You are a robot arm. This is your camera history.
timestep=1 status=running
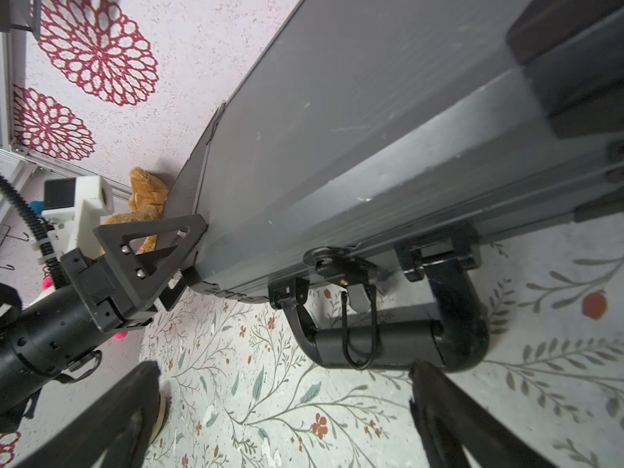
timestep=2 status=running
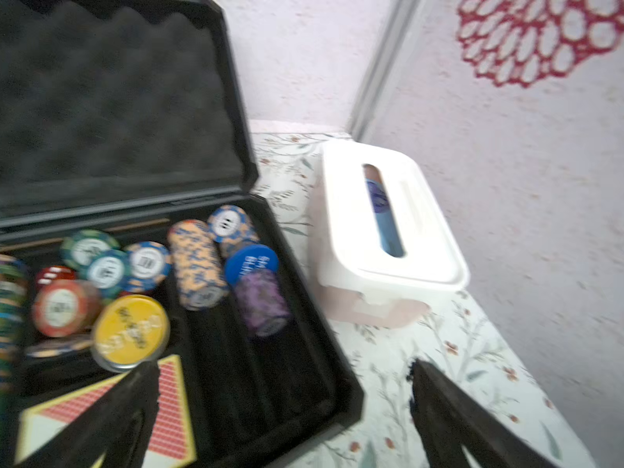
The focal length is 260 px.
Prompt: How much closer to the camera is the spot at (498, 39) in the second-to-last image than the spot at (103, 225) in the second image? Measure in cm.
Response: 13.3

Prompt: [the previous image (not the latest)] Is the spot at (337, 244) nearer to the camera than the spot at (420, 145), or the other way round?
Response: spot at (420, 145)

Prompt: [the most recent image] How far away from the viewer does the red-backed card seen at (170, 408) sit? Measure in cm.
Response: 17.0

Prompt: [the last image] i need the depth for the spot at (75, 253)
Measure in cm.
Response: 20.5

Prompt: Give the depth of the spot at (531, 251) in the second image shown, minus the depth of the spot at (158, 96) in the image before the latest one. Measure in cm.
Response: -20.0

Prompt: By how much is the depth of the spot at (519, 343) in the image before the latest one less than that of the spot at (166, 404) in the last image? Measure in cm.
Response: 2.8

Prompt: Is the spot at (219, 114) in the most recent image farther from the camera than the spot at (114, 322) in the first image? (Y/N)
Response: Y.

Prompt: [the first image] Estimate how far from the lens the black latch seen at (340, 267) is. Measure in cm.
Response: 16.6

